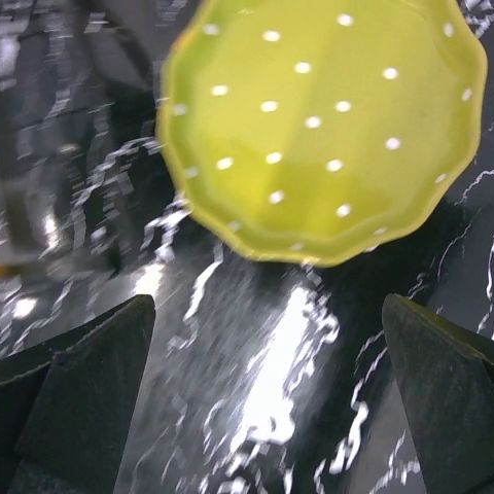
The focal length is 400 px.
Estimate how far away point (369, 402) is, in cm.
28.0
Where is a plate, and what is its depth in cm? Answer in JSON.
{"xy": [319, 126], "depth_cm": 25.3}
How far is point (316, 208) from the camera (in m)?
0.251
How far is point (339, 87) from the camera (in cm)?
25.0
